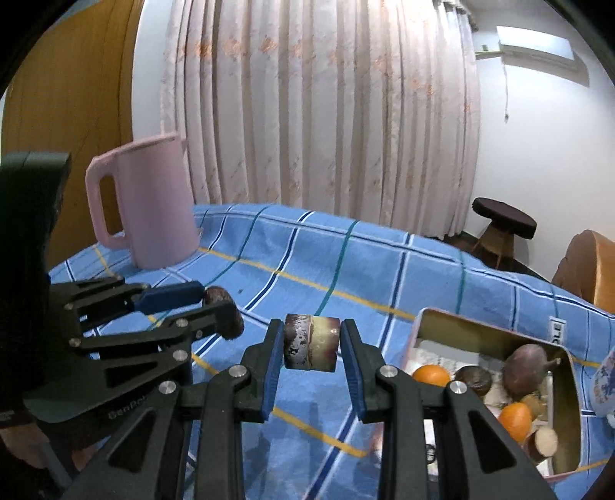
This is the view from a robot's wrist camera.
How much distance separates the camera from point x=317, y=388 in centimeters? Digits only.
18.1

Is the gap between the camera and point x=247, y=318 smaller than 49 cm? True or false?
True.

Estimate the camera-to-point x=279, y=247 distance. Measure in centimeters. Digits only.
33.4

